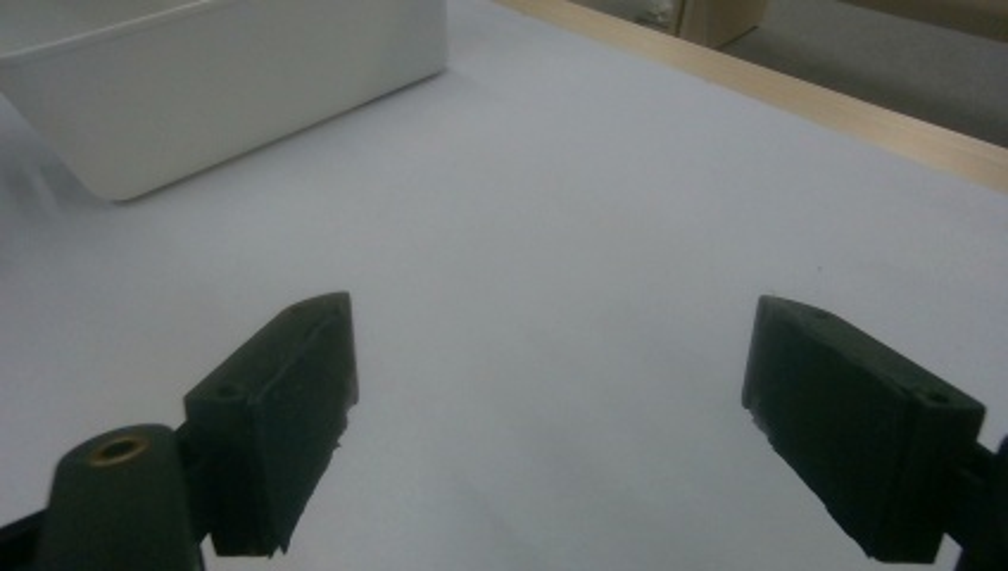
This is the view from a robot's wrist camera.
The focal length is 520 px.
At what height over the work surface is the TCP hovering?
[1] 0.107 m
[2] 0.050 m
[1] 0.107 m
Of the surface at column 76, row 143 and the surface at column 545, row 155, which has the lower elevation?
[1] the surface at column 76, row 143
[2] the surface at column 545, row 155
[2] the surface at column 545, row 155
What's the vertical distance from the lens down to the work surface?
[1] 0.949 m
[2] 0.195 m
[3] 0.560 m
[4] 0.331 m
[2] 0.195 m
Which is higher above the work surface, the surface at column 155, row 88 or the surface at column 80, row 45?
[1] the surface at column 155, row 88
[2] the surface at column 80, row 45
[2] the surface at column 80, row 45
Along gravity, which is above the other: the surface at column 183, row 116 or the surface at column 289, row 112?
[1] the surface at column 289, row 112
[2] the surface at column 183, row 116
[2] the surface at column 183, row 116
